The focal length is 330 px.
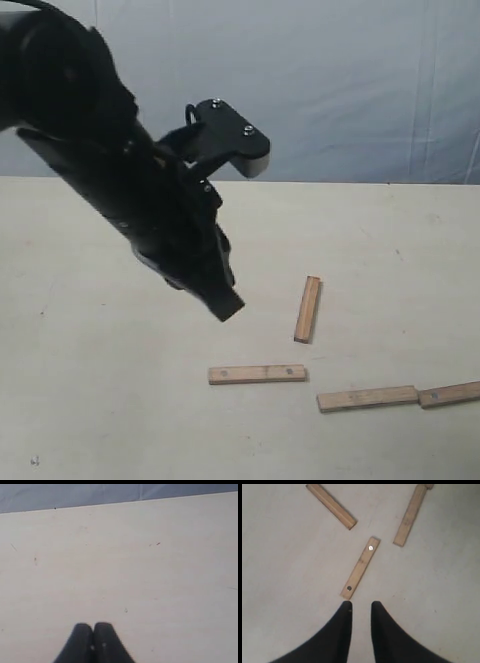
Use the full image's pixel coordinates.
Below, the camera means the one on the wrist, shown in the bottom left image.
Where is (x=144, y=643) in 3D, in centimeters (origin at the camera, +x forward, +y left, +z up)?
(36.7, -2.7, -7.6)

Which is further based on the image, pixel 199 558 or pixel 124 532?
pixel 124 532

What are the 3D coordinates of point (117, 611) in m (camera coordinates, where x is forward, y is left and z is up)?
(0.410, 0.003, -0.046)

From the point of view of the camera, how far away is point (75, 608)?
1.365 feet

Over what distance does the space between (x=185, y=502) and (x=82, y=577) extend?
301mm

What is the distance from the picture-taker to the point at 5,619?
1.330 feet

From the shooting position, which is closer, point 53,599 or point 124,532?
point 53,599

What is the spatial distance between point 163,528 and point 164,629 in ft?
0.788

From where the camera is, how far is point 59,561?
1.656 feet

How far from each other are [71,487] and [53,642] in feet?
1.617

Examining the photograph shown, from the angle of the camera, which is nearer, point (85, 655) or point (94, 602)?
point (85, 655)

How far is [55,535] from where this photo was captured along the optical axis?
57.4cm

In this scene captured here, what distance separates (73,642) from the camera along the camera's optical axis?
0.327ft

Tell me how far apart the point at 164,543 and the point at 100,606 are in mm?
177

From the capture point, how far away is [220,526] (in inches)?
22.53

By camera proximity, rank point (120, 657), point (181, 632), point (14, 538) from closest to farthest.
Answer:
1. point (120, 657)
2. point (181, 632)
3. point (14, 538)

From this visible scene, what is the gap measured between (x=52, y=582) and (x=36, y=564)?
57 millimetres

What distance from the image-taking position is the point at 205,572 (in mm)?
470

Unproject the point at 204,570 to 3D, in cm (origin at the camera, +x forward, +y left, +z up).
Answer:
(47.2, -11.8, 0.4)

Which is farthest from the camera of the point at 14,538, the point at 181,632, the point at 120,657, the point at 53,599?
the point at 14,538

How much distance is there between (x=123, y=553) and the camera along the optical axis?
51.7 centimetres

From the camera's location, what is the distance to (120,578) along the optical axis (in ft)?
1.524

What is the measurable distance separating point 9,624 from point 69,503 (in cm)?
46.2
